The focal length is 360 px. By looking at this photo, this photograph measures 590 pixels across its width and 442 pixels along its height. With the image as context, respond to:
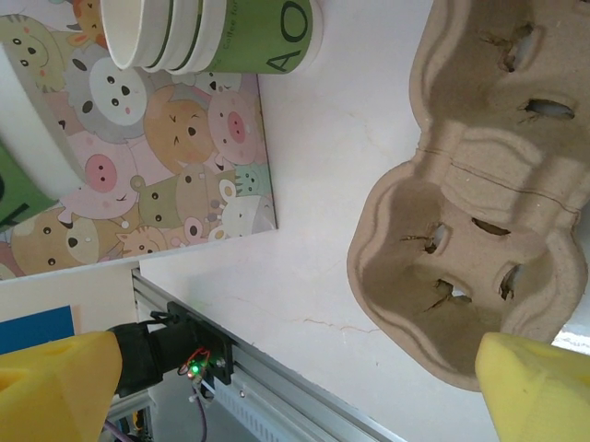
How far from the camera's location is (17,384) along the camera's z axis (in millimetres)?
66

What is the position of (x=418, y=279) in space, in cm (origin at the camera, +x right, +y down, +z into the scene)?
(8.0, 3.7, 23.0)

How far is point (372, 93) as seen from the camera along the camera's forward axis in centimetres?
25.9

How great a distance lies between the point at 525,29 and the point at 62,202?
0.288 metres

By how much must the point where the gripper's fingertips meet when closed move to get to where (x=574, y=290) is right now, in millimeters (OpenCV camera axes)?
(107, -7, 44)

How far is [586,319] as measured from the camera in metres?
0.181

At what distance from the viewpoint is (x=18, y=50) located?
22.9cm

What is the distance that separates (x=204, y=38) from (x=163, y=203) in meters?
0.129

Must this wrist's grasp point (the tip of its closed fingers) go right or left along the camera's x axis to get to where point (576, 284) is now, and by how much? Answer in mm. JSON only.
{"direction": "right", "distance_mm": 107}

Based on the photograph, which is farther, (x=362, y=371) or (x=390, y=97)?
(x=362, y=371)

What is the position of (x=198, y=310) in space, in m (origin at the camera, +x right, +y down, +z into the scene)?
(-0.144, 0.137, 0.551)

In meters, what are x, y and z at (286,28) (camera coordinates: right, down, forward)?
(-0.005, -0.139, 0.259)

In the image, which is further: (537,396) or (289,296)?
(289,296)

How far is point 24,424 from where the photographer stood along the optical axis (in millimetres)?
64

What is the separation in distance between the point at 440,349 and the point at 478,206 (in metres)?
0.079

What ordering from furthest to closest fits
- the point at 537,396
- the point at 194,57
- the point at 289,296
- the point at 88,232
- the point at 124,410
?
the point at 124,410
the point at 289,296
the point at 88,232
the point at 194,57
the point at 537,396

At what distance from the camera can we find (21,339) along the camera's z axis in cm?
66.4

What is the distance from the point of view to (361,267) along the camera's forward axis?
8.64 inches

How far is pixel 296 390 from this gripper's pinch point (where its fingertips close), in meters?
0.323

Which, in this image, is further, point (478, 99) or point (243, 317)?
point (243, 317)

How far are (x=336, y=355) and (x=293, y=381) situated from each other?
0.085 meters

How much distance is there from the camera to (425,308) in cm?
20.9

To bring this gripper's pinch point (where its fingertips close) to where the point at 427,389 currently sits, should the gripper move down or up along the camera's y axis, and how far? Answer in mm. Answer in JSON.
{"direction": "down", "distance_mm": 88}

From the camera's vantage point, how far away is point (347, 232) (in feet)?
0.972

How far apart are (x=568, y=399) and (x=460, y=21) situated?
154mm

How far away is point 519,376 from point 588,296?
0.141 meters

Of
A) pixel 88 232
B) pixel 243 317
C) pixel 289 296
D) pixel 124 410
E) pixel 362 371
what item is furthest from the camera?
pixel 124 410
